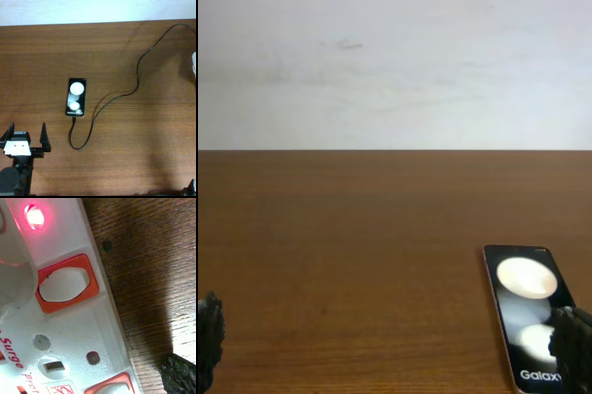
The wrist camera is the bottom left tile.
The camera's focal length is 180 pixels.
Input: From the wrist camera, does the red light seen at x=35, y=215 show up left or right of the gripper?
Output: left
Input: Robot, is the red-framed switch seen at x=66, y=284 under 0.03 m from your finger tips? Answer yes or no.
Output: no
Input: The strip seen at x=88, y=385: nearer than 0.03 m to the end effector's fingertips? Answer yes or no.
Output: yes
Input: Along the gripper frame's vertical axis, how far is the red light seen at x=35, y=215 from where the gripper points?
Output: 0.071 m up
